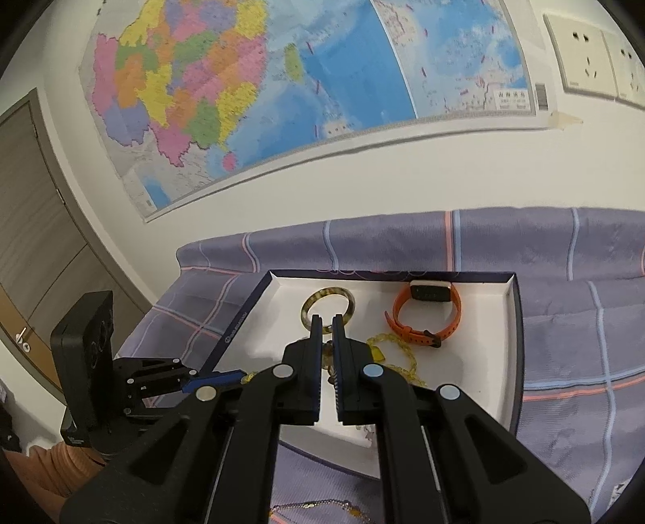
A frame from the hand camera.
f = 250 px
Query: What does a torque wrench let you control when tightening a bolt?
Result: How much turning force is applied
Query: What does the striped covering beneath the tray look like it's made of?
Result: It looks like it is made of woven fabric.
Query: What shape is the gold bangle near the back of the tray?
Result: It is a round ring.
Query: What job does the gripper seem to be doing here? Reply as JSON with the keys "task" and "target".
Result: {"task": "reaching in to pick up or sort jewellery and wristbands", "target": "items in the shallow white tray with a dark rim"}
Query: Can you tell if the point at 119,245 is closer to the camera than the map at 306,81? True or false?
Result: False
